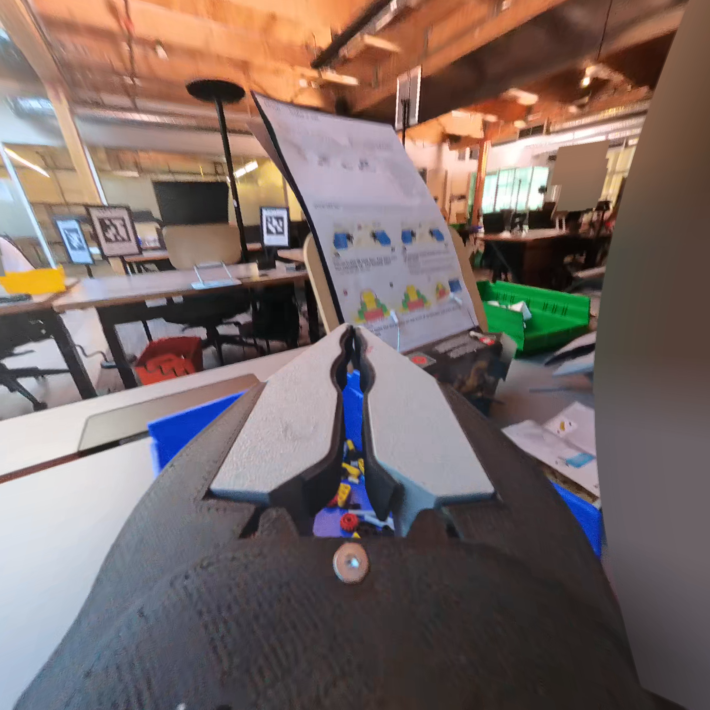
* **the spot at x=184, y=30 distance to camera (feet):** 13
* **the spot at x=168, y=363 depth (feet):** 6
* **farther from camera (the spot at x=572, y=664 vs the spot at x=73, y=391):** spot at x=73, y=391
